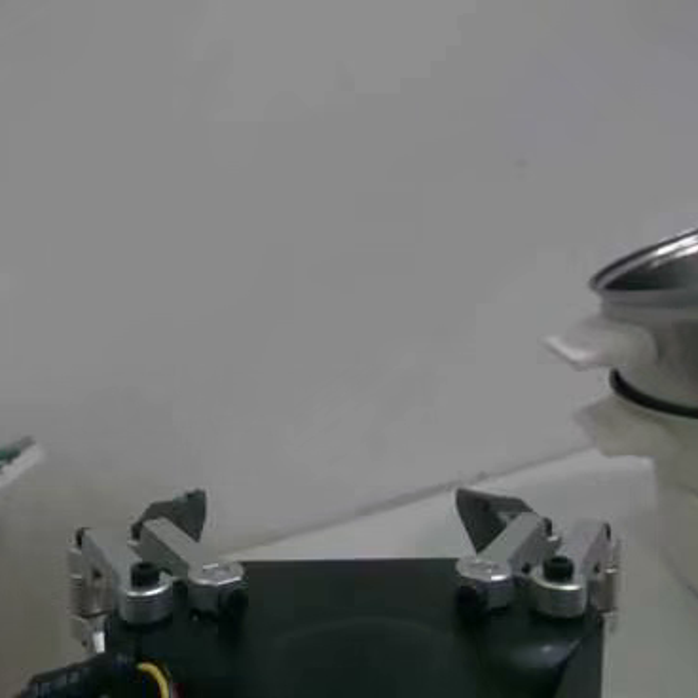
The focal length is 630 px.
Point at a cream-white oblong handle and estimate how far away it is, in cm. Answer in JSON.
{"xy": [604, 342], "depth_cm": 36.9}
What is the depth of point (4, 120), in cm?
71.6
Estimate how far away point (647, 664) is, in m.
0.37
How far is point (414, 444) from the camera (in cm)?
72.1
